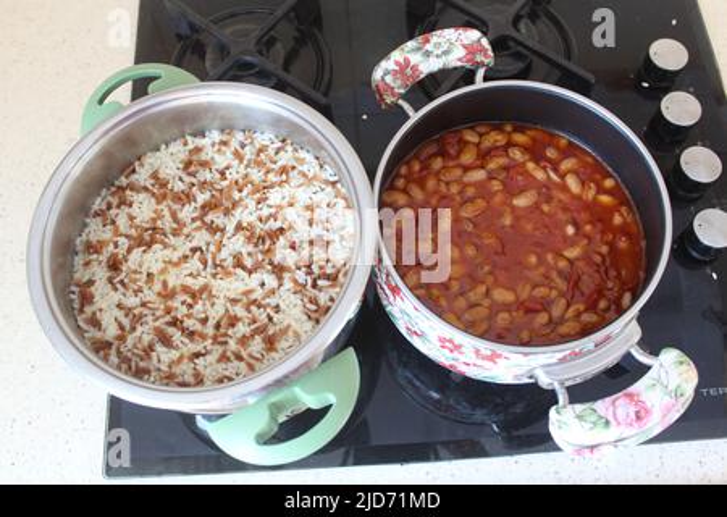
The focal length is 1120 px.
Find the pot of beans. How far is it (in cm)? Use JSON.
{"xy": [524, 241], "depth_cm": 84.7}
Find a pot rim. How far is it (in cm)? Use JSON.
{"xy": [268, 372], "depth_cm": 75.1}
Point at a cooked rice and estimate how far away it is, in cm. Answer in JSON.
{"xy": [210, 257], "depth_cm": 86.7}
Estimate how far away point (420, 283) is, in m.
0.826
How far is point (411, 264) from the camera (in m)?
0.829
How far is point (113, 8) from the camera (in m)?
1.030
